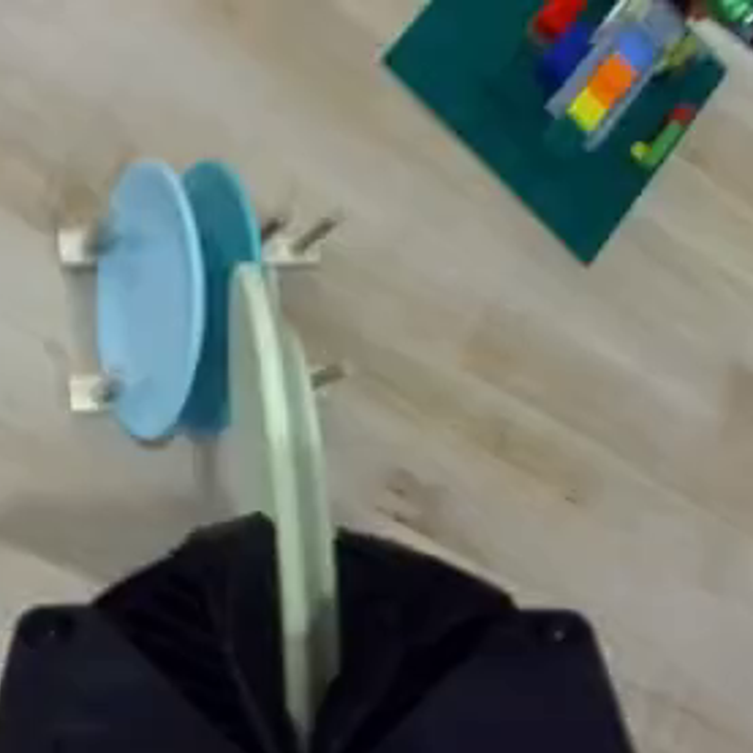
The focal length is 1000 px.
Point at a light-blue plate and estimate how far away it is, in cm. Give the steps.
Location: (153, 259)
Edge pixels: (150, 161), (150, 439)
Span in pixels = 439 - 161 = 278 px
Physical span ≈ 11.0 cm
Distance = focal length * physical span / span in pixels = 1000 * 11.0 / 278 = 39.6 cm
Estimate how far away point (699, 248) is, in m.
0.586
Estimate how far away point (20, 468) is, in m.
0.456
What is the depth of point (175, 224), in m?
0.377
